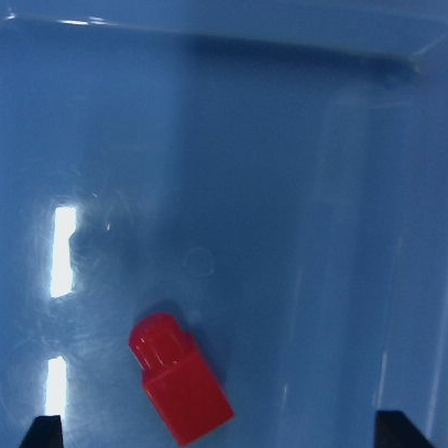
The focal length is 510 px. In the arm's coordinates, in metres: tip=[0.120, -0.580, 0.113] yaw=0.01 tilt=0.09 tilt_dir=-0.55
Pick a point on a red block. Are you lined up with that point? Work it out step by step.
Red block: at (184, 390)
Going straight down, the gripper lands at: (187, 331)
Error right in the picture: about -0.003 m
Error up in the picture: about -0.025 m
Picture right, in the arm's axes = (cos(yaw), sin(yaw)) = (cos(0.01), sin(0.01)) = (1.000, 0.010)
Picture up, in the arm's axes = (-sin(yaw), cos(yaw)) = (-0.010, 1.000)
Move = error right * picture right + error up * picture up = -0.003 * (1.000, 0.010) + (-0.025) * (-0.010, 1.000) = (-0.003, -0.025) m
Target = tip + move = (0.120, -0.580) + (-0.003, -0.025) = (0.117, -0.605) m
Length of the move = sqrt((-0.003)^2 + (-0.025)^2) = 0.025 m
Lined up (within 0.02 m)? 0.025 >= 0.02, so no
